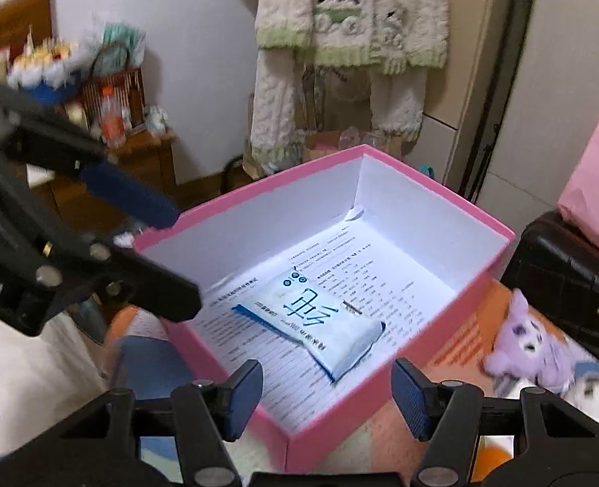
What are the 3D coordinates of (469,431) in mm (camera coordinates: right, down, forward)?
(35, 39, 66)

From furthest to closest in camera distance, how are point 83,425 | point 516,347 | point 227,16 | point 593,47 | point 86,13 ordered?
point 227,16 > point 86,13 > point 593,47 > point 516,347 > point 83,425

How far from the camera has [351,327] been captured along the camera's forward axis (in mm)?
331

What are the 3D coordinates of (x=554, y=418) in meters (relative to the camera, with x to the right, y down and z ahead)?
(0.060, 0.040, 0.068)

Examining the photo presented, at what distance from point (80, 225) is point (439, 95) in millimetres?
1182

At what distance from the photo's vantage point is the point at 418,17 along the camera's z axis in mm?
875

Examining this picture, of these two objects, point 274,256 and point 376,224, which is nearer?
point 274,256

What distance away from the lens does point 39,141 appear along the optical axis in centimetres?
13.2

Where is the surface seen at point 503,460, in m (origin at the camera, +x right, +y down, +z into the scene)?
(0.150, 0.158, 0.216)

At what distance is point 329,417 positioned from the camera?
0.632ft

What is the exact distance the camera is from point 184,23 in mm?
1171

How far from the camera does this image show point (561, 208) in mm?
724

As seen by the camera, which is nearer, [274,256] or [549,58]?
[274,256]

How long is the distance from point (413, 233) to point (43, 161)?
37.2 centimetres

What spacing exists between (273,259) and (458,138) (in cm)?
95.4

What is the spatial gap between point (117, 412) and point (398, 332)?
12.54 inches

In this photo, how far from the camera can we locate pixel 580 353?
1.104 feet

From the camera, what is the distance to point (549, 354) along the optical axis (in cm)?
30.2

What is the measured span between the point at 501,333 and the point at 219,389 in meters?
0.322

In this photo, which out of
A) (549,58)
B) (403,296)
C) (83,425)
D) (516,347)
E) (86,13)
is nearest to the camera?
(83,425)

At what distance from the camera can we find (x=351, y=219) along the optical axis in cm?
47.9

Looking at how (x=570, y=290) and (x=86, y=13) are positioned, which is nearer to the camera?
(x=570, y=290)

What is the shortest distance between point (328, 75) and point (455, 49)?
514mm
